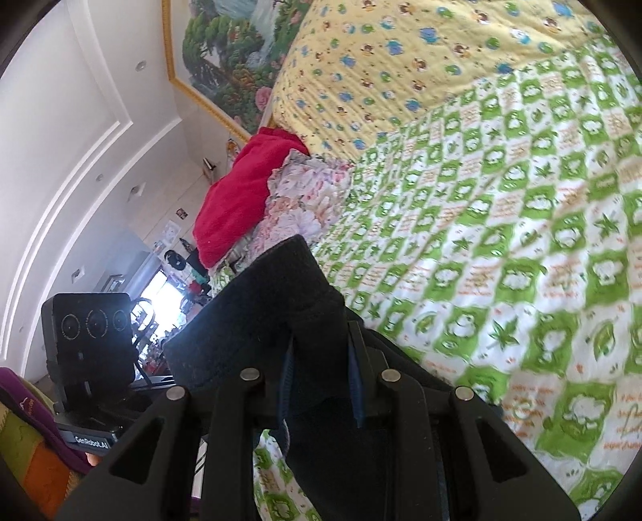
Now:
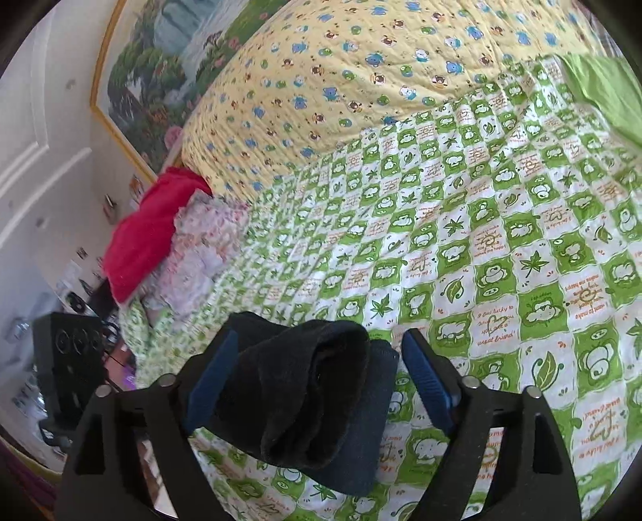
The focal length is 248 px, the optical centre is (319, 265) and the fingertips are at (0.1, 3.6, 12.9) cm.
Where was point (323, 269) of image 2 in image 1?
[435, 256]
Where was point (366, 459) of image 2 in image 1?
out of view
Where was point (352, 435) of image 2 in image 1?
out of view
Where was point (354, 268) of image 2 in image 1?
[475, 263]
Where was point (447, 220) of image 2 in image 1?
[599, 214]
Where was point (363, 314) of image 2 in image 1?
[478, 339]
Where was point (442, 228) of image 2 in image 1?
[592, 224]
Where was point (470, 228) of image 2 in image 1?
[628, 235]
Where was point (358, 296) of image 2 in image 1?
[476, 308]
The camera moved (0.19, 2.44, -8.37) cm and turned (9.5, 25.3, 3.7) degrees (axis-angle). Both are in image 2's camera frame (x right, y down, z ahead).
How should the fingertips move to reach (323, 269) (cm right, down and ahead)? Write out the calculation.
Same point in image 1: (435, 256)
Lens distortion: small
Corrected for the turn = (435, 256) rotated by (-9.5, -25.3, -3.7) degrees = (319, 293)
Shift in y = 293 - 269 = 24 px
Pixels from centre = 293 - 265 = 28 px
Depth = (focal length × move down - pixels from centre × move ahead) / shift = (248 × 2.44 - 28 × (-8.37)) / 24 = (605.12 - (-234.36)) / 24 = 839.48 / 24 = 35.0 cm
Right of the camera = (x - centre x) × depth / focal length = (323 - 319) × 35.0 / 248 = 0.6 cm
Down from the camera = (y - centre y) × depth / focal length = (269 - 265) × 35.0 / 248 = 0.6 cm
Offset = (right, down, depth) - fingertips = (0.6, 0.6, 35.0) - (0.1, 3.6, 12.9) = (0.5, -3.0, 22.1) cm
Is that point where the fingertips would close? no
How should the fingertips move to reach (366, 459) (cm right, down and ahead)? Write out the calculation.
Same point in image 1: out of view, so can't triangulate
Estimated depth ≈ 12.8 cm
Right of the camera ≈ 3.2 cm
Down from the camera ≈ 13.4 cm
Offset = (right, down, depth) - fingertips = (3.2, 13.4, 12.8) - (0.1, 3.6, 12.9) = (3.1, 9.8, -0.1) cm
Is that point where the fingertips would close? no
